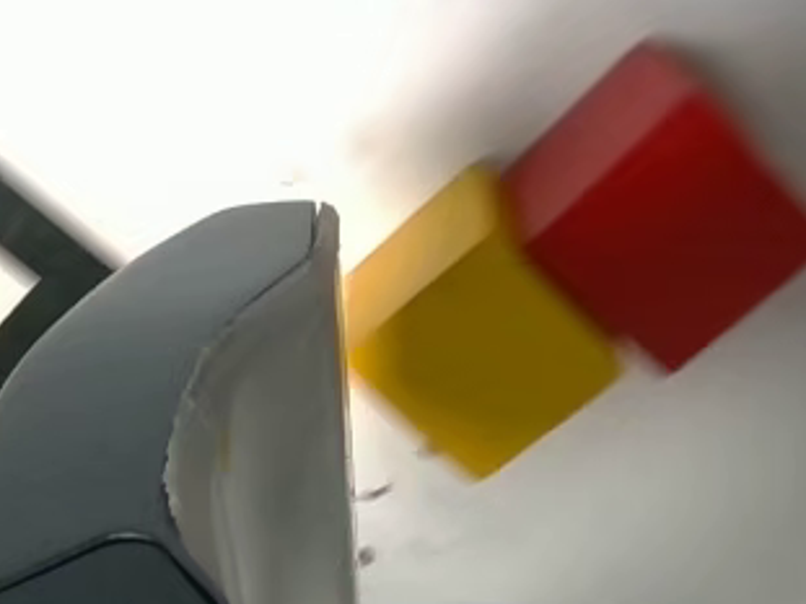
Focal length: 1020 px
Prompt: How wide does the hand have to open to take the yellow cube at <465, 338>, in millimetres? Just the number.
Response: 38

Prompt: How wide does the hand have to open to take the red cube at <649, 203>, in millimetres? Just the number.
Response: 39

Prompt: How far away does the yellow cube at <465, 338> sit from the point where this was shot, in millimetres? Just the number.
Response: 188

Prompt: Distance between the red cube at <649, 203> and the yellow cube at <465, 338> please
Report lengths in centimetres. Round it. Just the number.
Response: 4

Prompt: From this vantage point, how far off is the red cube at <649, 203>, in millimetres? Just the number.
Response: 176

